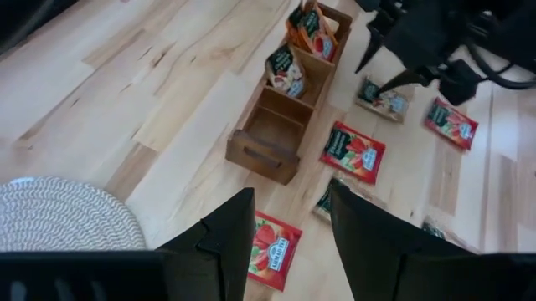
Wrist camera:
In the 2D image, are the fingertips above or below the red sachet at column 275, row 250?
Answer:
above
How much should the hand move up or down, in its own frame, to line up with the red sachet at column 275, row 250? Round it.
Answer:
0.13 m down
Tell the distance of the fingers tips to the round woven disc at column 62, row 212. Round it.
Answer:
0.25 m
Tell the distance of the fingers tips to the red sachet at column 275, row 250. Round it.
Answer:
0.19 m
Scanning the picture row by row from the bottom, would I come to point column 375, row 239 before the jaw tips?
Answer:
yes
